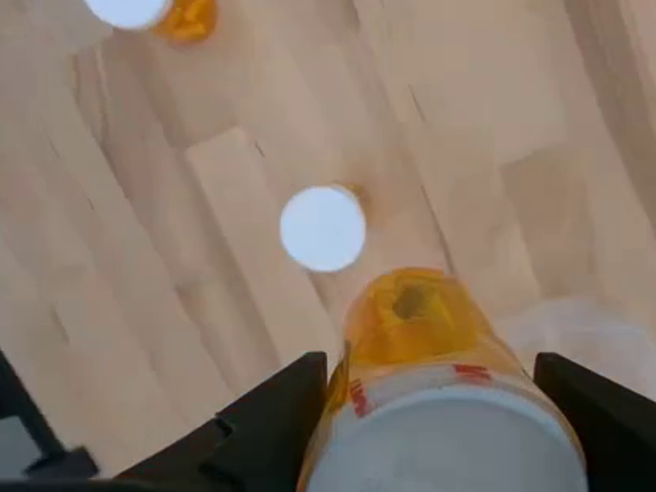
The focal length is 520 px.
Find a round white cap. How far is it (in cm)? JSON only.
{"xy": [447, 486], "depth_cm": 7.7}
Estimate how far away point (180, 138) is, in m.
0.328
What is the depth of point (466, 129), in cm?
31.2
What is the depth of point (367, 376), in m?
0.082
